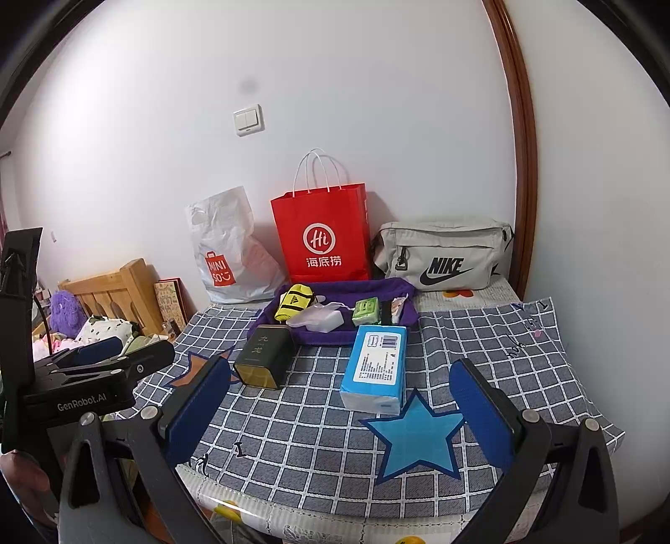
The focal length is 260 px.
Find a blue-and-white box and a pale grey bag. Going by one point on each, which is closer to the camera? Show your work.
Blue-and-white box: pixel (373, 384), depth ~ 35.8 cm
Pale grey bag: pixel (450, 254), depth ~ 60.4 cm
Compare the depths: 35.8 < 60.4
Closer to the camera: blue-and-white box
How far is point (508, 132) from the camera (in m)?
0.543
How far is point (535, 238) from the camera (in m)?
0.612
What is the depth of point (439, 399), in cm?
36.7
